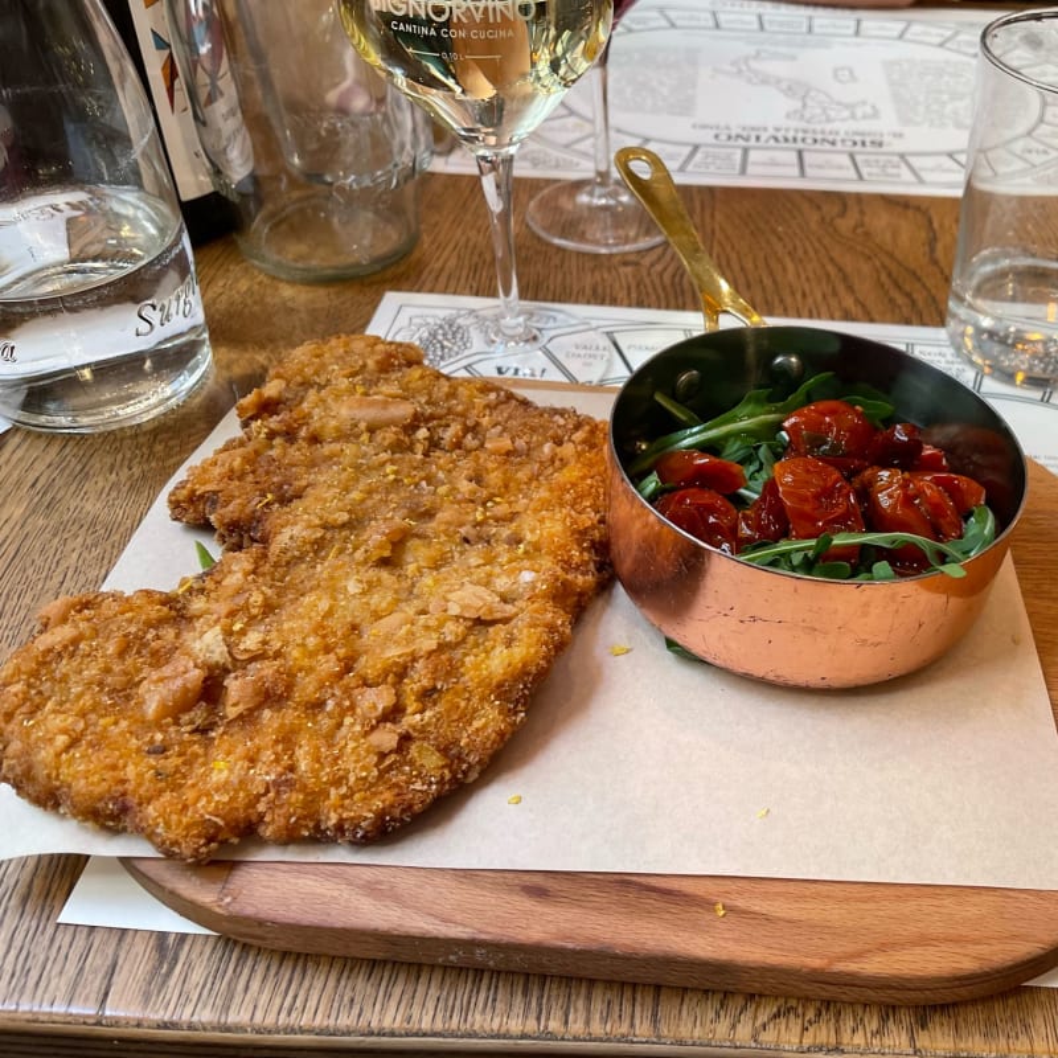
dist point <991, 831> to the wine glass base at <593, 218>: 395 mm.
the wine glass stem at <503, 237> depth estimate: 636 mm.
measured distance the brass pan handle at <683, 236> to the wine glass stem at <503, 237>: 74 mm.
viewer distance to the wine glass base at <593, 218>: 760 mm.
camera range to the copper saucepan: 469 mm.
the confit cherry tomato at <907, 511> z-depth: 496 mm.
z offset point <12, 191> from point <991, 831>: 149 mm.
